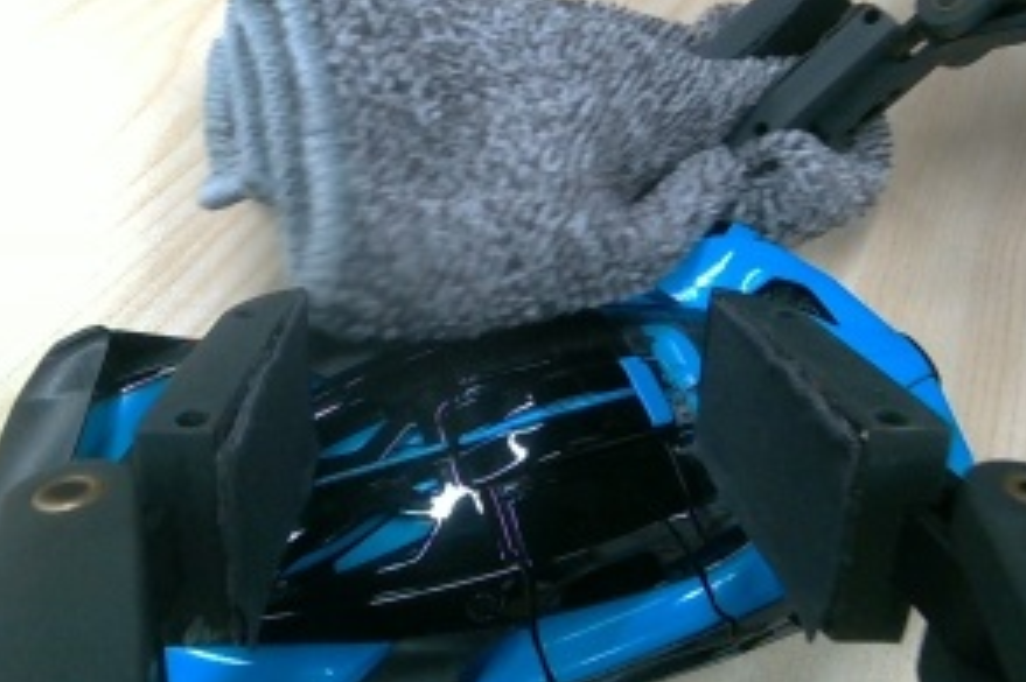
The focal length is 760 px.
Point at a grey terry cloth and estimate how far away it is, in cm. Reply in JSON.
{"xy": [467, 124], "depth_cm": 11.0}
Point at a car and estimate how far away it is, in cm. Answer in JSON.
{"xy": [523, 568], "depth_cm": 8.5}
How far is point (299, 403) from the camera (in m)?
0.086
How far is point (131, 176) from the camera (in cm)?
17.6
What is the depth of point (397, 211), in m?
0.101
